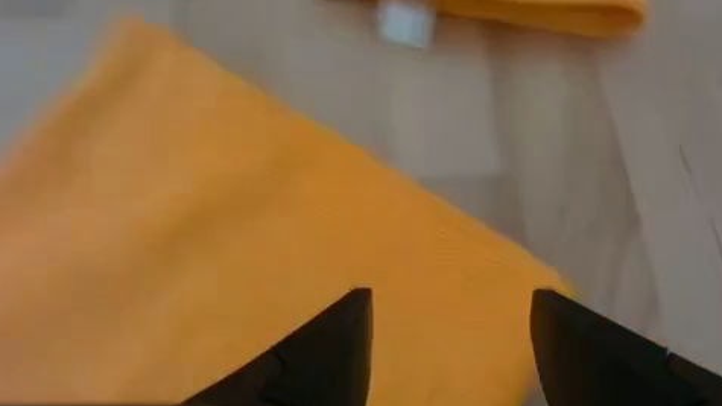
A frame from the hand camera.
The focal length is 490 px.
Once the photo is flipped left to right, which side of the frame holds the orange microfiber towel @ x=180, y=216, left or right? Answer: right
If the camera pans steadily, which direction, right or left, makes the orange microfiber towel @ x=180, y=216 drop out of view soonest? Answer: right
